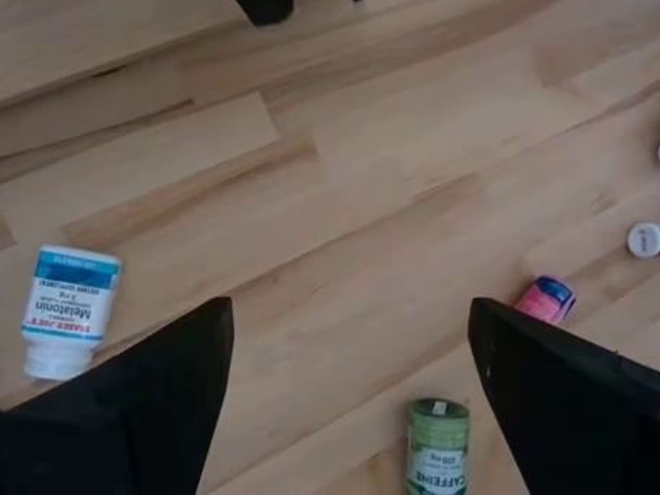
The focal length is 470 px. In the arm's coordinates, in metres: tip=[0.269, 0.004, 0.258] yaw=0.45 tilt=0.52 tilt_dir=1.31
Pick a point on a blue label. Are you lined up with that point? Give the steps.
Blue label: pixel (70, 310)
Spot straight below the gripper: (207, 277)
Gap right in the picture ≈ -0.091 m
Gap up in the picture ≈ -0.018 m
Picture right, in the arm's axes = (cos(yaw), sin(yaw)) = (cos(0.45), sin(0.45)) = (0.900, 0.435)
Picture up, in the arm's axes = (-sin(yaw), cos(yaw)) = (-0.435, 0.900)
Move = gap right × picture right + gap up × picture up = -0.091 × (0.900, 0.435) + (-0.018) × (-0.435, 0.900) = (-0.074, -0.056) m
Goal = tip + move = (0.269, 0.004) + (-0.074, -0.056) = (0.195, -0.052) m
Length of the move = √((-0.074)² + (-0.056)²) = 0.093 m
Lined up (within 0.02 m)? 0.093 ≥ 0.02, so no
